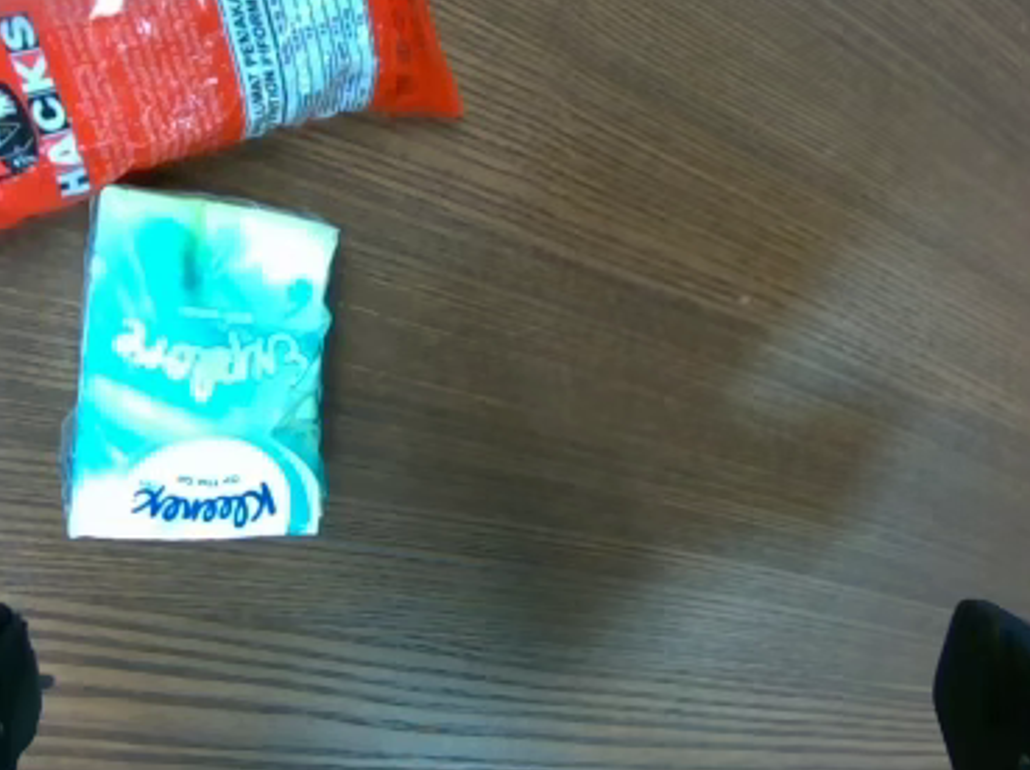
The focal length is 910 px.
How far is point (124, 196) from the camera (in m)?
0.179
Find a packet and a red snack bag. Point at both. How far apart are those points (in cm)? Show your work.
Packet: at (191, 464), depth ≈ 18.7 cm
Red snack bag: at (34, 6), depth ≈ 15.9 cm
Gap across the image ≈ 8.7 cm
Depth gap = 18.7 − 15.9 = 2.8 cm
Straight-line distance = √(gap across the image² + depth gap²) = √(8.7² + 2.8²) = 9.1 cm
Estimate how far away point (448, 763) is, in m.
0.271
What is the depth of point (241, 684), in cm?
23.5
